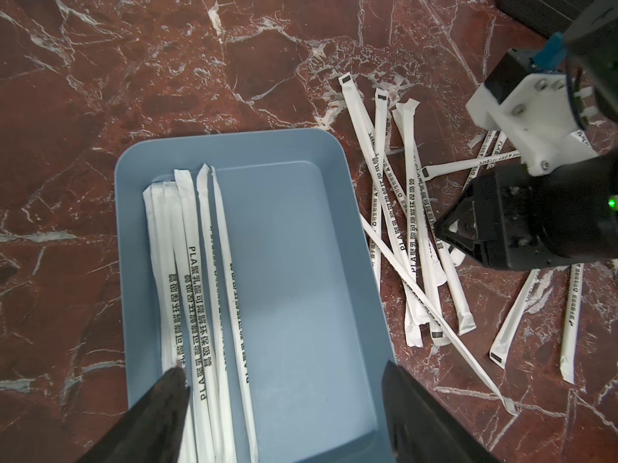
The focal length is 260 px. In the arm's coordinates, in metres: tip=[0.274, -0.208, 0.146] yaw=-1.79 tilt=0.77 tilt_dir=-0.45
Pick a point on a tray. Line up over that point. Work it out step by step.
Tray: at (318, 344)
Going straight down, the gripper lands at: (252, 339)
Error right in the image: about 0.056 m
Error up in the image: about -0.006 m
Image right, in the arm's axes = (cos(yaw), sin(yaw)) = (cos(-1.79), sin(-1.79)) = (-0.217, -0.976)
Image up, in the arm's axes = (-sin(yaw), cos(yaw)) = (0.976, -0.217)
Move = error right * image right + error up * image up = 0.056 * (-0.217, -0.976) + (-0.006) * (0.976, -0.217) = (-0.018, -0.053) m
Target = tip + move = (0.274, -0.208) + (-0.018, -0.053) = (0.256, -0.261) m
Length of the move = sqrt((-0.018)^2 + (-0.053)^2) = 0.056 m
Lined up before moving (within 0.02 m)? 0.056 >= 0.02, so no
